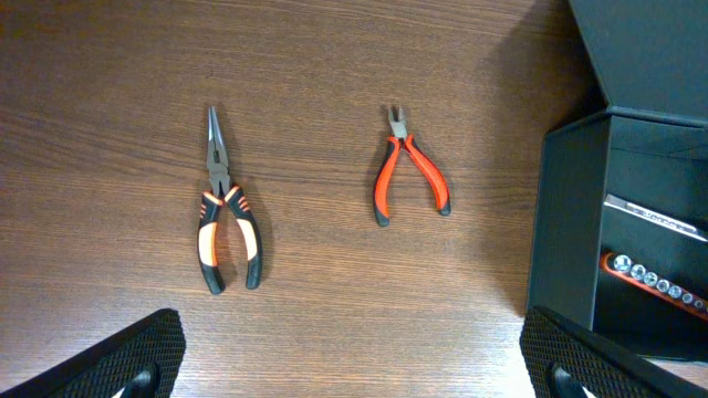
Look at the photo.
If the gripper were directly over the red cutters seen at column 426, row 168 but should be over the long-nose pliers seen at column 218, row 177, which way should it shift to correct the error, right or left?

left

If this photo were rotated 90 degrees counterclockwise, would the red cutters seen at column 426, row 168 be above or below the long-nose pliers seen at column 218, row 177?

above

